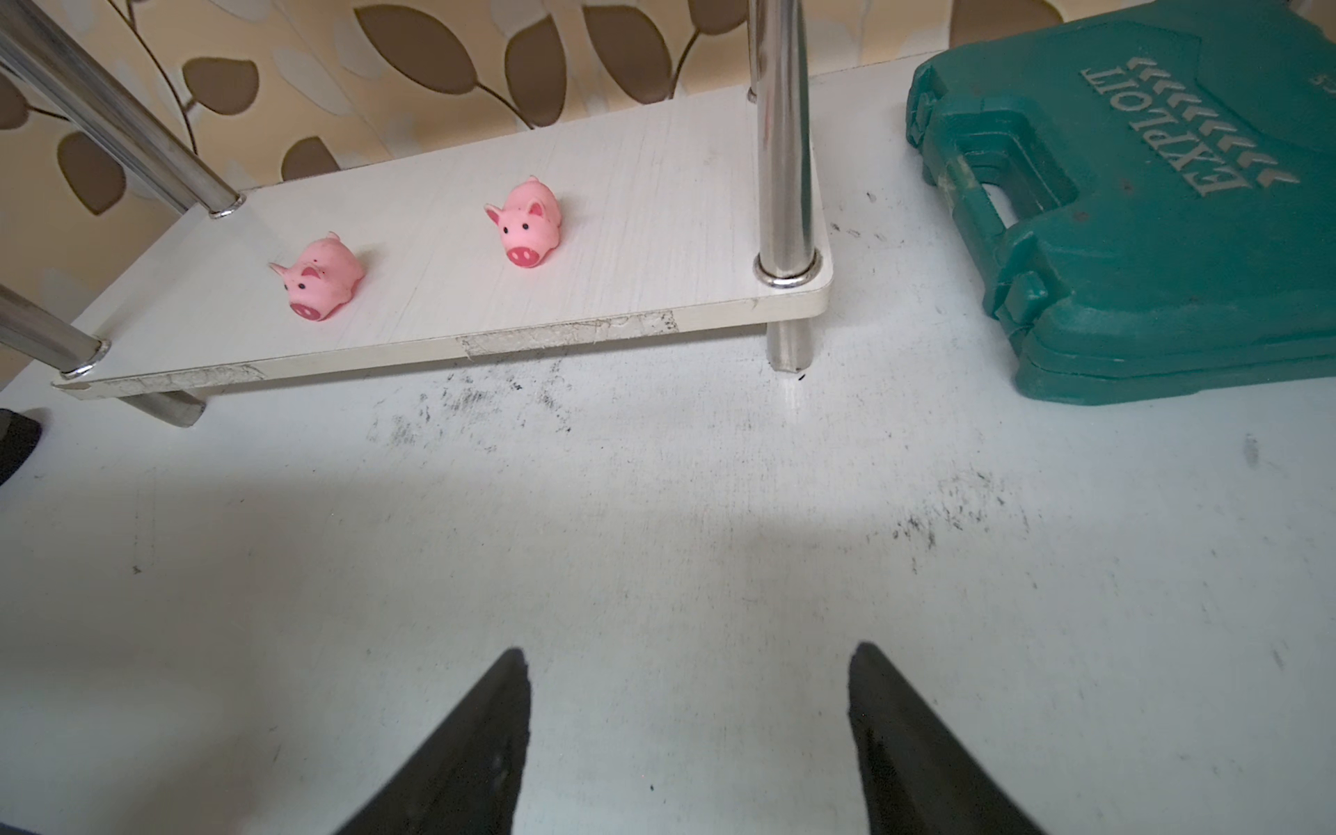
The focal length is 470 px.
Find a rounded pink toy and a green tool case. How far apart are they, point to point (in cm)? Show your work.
Rounded pink toy: pixel (526, 221), depth ≈ 25.4 cm
Green tool case: pixel (1148, 123), depth ≈ 22.9 cm
Difference across the image ≈ 31.5 cm
Depth difference = 25.4 - 22.9 = 2.5 cm
Straight-line distance = √(difference across the image² + depth difference²) = √(31.5² + 2.5²) = 31.6 cm
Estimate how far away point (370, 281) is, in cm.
31.6
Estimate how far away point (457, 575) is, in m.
0.253
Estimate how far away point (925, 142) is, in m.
0.304
